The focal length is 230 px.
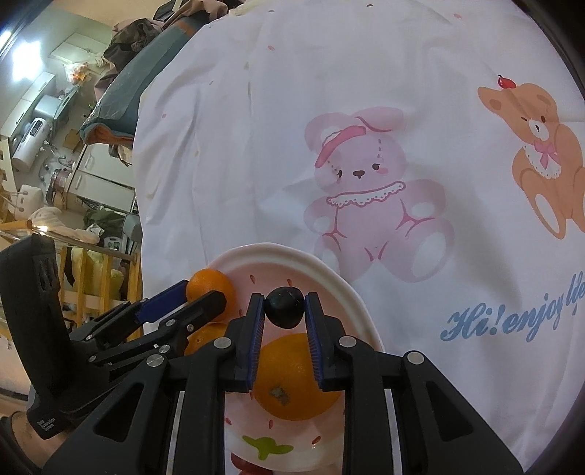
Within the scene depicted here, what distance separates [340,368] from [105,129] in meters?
0.459

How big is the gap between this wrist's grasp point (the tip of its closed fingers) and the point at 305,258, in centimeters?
3.6

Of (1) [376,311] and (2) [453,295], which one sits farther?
(1) [376,311]

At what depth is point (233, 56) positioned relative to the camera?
0.317 metres

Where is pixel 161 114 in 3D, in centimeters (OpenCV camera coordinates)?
(-21.7, -22.9, 30.8)

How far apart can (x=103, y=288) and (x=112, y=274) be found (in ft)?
0.734

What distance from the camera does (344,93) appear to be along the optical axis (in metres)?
0.174

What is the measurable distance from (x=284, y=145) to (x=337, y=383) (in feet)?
0.649

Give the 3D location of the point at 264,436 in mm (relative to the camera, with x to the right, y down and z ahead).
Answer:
(-17, 173, 146)

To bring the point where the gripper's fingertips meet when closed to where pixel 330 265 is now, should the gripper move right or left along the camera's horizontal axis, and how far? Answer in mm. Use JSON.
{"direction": "right", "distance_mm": 32}

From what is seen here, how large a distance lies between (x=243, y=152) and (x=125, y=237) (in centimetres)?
218.3

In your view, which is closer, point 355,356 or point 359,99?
point 355,356

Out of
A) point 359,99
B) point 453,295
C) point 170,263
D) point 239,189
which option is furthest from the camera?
point 170,263

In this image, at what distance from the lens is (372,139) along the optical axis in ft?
0.496

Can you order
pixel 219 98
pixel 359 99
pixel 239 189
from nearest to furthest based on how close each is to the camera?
pixel 359 99
pixel 239 189
pixel 219 98

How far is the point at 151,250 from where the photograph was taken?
0.262m

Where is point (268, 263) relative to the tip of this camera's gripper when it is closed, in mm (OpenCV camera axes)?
(-13, -21, 44)

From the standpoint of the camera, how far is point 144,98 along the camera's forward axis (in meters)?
0.303

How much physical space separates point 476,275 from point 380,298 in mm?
64

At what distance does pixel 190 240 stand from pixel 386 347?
0.728 ft

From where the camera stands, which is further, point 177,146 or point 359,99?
point 177,146

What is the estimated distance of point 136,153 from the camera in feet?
0.989

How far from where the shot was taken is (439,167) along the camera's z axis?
0.384ft

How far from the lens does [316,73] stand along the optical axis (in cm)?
19.8

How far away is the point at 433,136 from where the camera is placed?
0.396ft

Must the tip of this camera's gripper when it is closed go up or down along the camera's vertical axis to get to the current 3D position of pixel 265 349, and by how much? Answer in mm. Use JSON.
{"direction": "down", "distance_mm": 30}

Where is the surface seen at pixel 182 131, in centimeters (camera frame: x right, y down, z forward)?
(-16.3, -17.9, 30.4)
